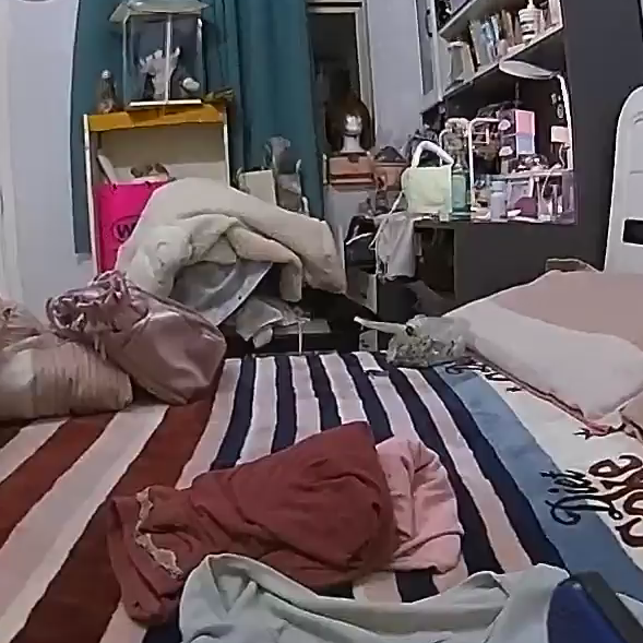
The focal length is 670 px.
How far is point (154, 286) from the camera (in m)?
1.84
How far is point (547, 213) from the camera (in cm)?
179.5
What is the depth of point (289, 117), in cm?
282.6
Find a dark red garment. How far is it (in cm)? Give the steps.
Location: (310, 509)
Edge pixels: (117, 576), (388, 490)
Apparent size = √((388 - 117)² + (576 - 490)²) = 284 px
True size ≈ 25.9 cm
Distance from the camera = focal length · true size / apparent size = 670 · 25.9 / 284 = 61.1 cm
